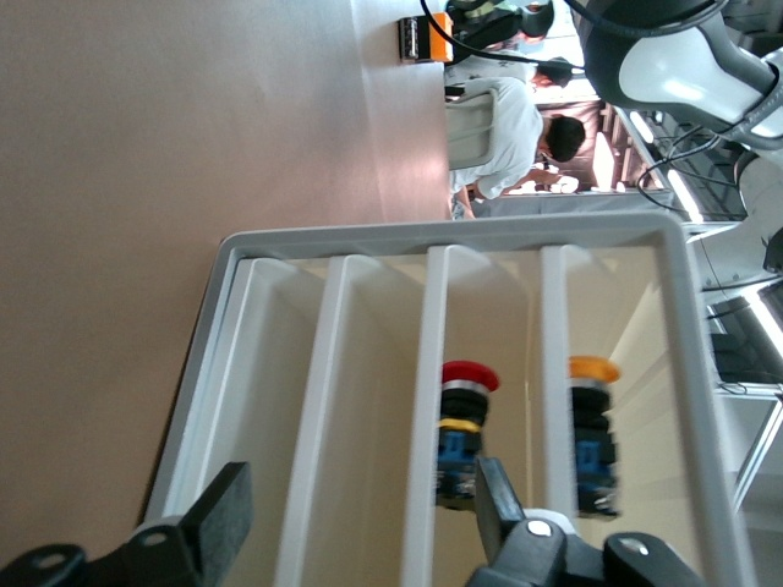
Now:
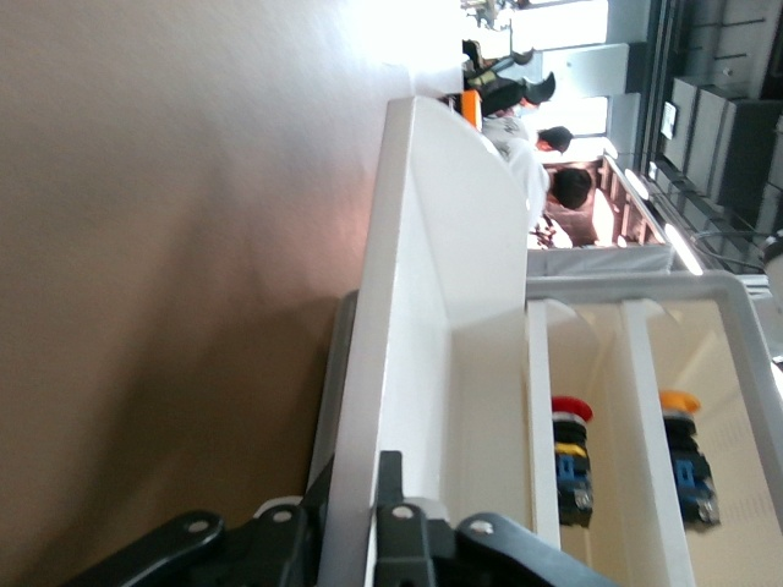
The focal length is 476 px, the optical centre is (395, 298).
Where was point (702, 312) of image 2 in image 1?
[639, 260]
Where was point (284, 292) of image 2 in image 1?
[104, 237]
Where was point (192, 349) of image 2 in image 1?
out of view
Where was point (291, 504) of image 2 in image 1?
on the gripper
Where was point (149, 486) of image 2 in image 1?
out of view
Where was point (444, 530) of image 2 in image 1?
on the gripper
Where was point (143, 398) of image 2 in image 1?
out of view
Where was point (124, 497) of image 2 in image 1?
out of view
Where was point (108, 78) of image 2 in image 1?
out of view
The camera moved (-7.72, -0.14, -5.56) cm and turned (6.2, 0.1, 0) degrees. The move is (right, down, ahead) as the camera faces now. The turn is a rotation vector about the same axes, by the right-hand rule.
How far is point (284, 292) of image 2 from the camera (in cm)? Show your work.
In image 1: (104, 237)
Lens distortion: small
With the camera's turn undone = (104, 237) rotated by (-6.2, -0.1, 0) degrees = (105, 289)
Parallax in x = 105 − 284 = -179 px
Pixels from centre = 105 − 395 = -290 px
Depth = (focal length × move right − pixels from centre × move ahead) ÷ parallax = (476 × (-7.72) − (-290) × (-5.56)) ÷ (-179) = (-3674.72 − 1612.4) ÷ (-179) = -5287.12 ÷ (-179) = 29.5 cm
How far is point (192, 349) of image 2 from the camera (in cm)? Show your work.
In image 1: out of view, so can't triangulate
Depth ≈ 20.7 cm
